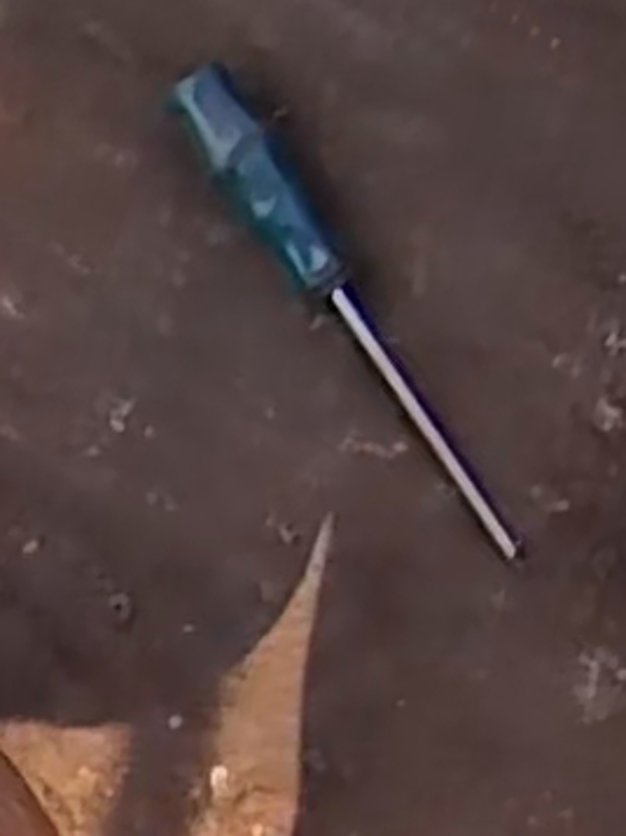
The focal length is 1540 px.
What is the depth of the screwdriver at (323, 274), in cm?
59.7
